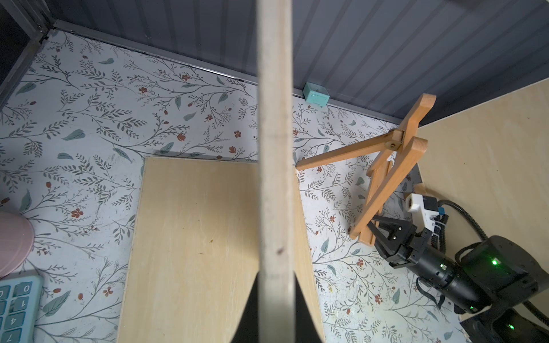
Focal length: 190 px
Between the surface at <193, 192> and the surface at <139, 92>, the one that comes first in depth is the surface at <193, 192>.
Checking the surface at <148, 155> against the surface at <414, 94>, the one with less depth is the surface at <148, 155>.
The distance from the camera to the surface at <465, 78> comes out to 50.5 cm.
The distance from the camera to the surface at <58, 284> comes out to 28.0 cm.
